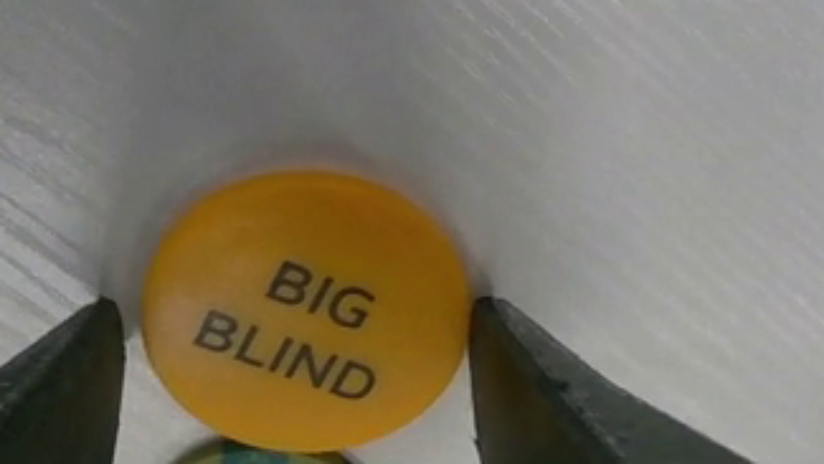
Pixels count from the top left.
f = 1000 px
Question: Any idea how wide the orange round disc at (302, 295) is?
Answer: 46mm.

